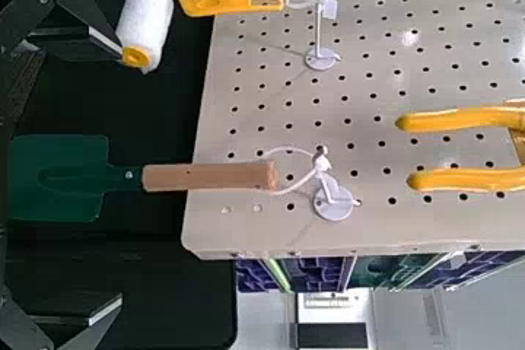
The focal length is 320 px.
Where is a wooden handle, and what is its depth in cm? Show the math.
Location: (166, 178)
Edge pixels: (143, 177), (276, 175)
Apparent size = √((276 - 143)² + (177 - 175)²) = 133 px
Real size ≈ 8.8 cm
Distance = focal length × real size / apparent size = 320 × 8.8 / 133 = 21.2 cm
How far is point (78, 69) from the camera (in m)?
0.434
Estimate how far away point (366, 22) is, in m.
0.372
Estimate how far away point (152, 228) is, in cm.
30.7
